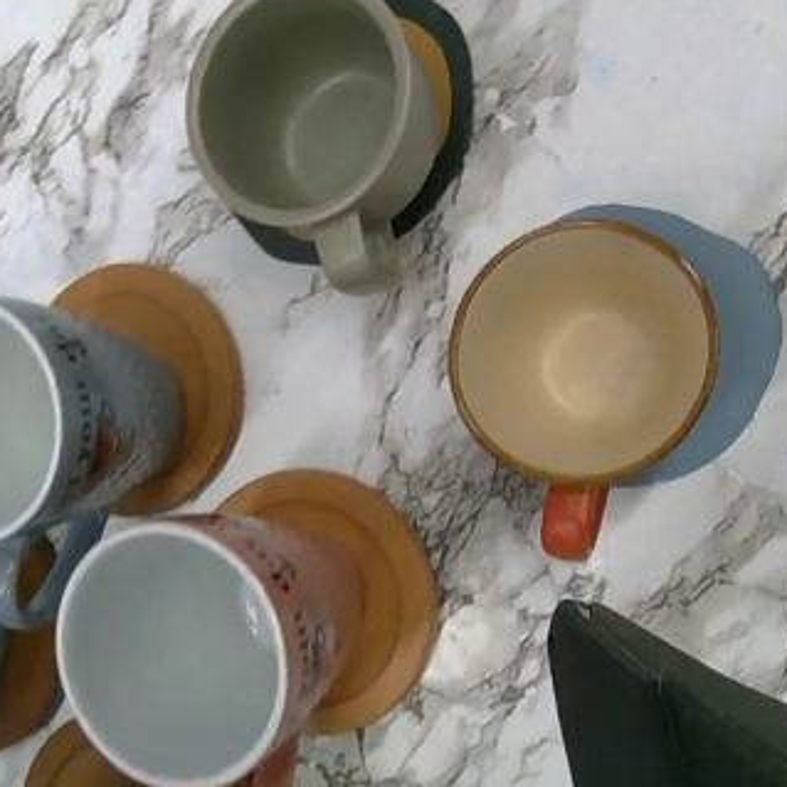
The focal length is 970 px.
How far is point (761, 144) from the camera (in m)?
0.269
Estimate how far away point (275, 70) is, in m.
0.288
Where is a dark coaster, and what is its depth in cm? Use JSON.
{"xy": [423, 16], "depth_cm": 30.0}
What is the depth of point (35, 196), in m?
0.362
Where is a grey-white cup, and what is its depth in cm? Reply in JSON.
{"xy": [314, 114], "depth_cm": 30.5}
